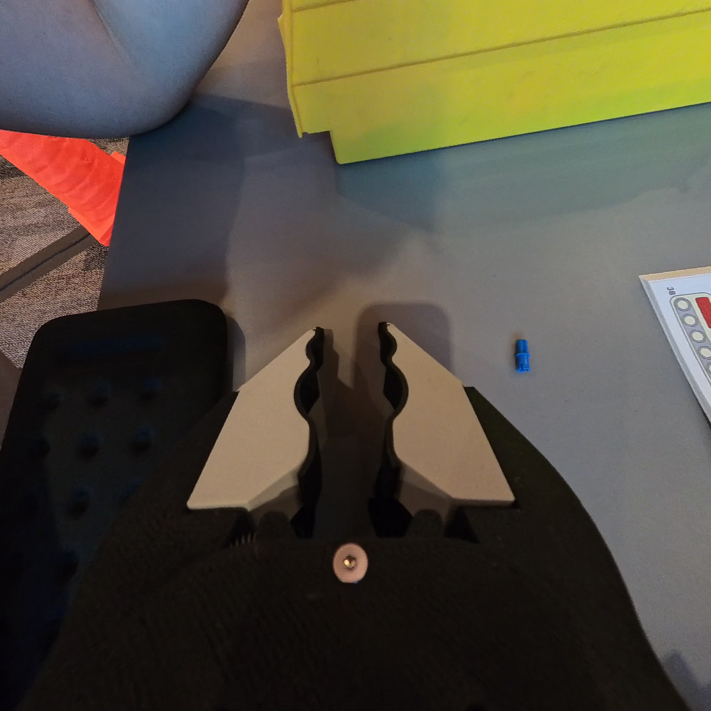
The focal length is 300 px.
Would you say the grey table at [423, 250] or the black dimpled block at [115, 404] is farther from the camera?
The grey table
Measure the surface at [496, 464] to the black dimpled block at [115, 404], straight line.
0.153 metres
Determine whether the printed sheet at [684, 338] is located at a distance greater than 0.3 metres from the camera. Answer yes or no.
No
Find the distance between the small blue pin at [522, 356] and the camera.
0.140 metres
